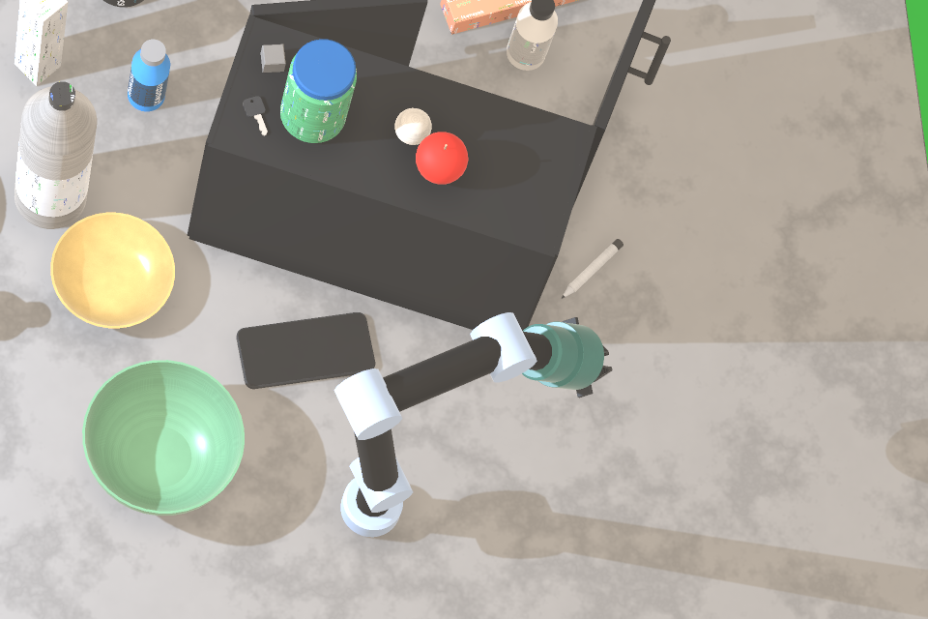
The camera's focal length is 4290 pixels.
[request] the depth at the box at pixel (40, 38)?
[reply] around 16.9ft
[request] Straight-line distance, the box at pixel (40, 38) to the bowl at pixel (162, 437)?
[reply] around 1.6ft
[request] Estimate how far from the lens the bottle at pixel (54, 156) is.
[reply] around 16.4ft
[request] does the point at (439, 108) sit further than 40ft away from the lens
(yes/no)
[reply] no
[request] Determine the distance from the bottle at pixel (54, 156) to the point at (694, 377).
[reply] around 2.8ft
